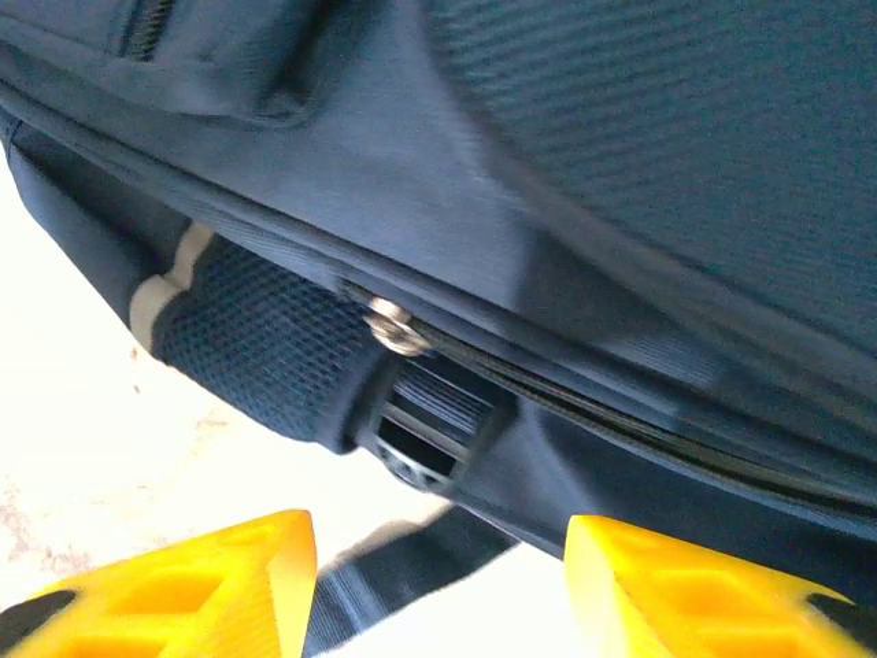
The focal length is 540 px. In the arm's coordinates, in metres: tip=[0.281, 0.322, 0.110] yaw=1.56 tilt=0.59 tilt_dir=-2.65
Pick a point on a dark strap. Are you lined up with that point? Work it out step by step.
Dark strap: pixel (385, 568)
Going straight down, the gripper lands at: (502, 486)
Error right in the image ≈ -0.049 m
Error up in the image ≈ -0.039 m
Image right, in the arm's axes = (cos(yaw), sin(yaw)) = (cos(1.56), sin(1.56)) = (0.011, 1.000)
Image up, in the arm's axes = (-sin(yaw), cos(yaw)) = (-1.000, 0.011)
Move = error right × image right + error up × image up = -0.049 × (0.011, 1.000) + (-0.039) × (-1.000, 0.011) = (0.038, -0.049) m
Goal = tip + move = (0.281, 0.322) + (0.038, -0.049) = (0.319, 0.273) m
Distance to move = √(0.038² + (-0.049)²) = 0.062 m
Lined up (within 0.02 m)? 0.062 ≥ 0.02, so no
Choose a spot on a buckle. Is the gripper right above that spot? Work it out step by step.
Buckle: pixel (426, 427)
Going straight down, the gripper lands at: (502, 486)
Error right in the image ≈ -0.019 m
Error up in the image ≈ 0.015 m
Image right, in the arm's axes = (cos(yaw), sin(yaw)) = (cos(1.56), sin(1.56)) = (0.011, 1.000)
Image up, in the arm's axes = (-sin(yaw), cos(yaw)) = (-1.000, 0.011)
Move = error right × image right + error up × image up = -0.019 × (0.011, 1.000) + 0.015 × (-1.000, 0.011) = (-0.015, -0.019) m
Goal = tip + move = (0.281, 0.322) + (-0.015, -0.019) = (0.266, 0.303) m
Distance to move = √((-0.015)² + (-0.019)²) = 0.024 m
Lined up (within 0.02 m)? 0.024 ≥ 0.02, so no
